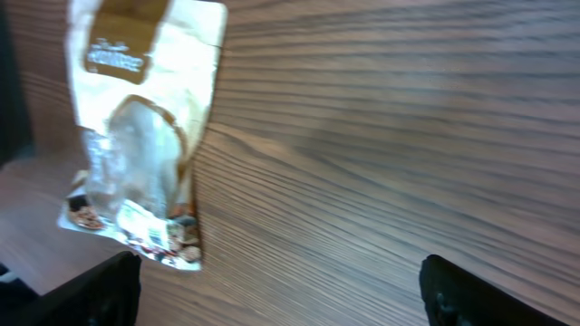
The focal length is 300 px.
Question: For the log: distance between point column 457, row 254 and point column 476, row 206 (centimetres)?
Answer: 3.2 cm

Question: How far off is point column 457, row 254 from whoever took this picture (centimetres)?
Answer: 16.5 cm

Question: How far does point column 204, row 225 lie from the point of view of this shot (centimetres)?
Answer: 26.2 cm

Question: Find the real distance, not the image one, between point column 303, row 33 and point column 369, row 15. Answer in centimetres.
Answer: 3.9 cm

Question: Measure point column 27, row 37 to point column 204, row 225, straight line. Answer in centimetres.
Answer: 28.6 cm

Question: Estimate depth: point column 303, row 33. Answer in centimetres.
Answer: 17.2 cm

